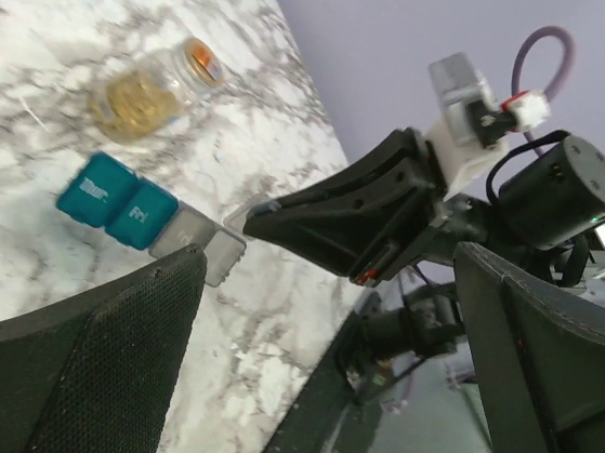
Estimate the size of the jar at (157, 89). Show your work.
Real size ≈ 10.1 cm
Opposite edges: (100, 127), (213, 52)
Size in pixels = √((213 − 100)² + (127 − 52)²) = 136 px
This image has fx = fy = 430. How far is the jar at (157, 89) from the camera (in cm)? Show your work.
Depth = focal length × real size ÷ size in pixels = 430 × 10.1 ÷ 136 = 31.9 cm
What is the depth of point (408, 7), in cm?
76.6
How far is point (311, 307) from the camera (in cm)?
49.7
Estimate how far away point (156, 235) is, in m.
0.265
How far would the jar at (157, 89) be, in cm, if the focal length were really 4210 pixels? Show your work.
Depth = focal length × real size ÷ size in pixels = 4210 × 10.1 ÷ 136 = 312.7 cm
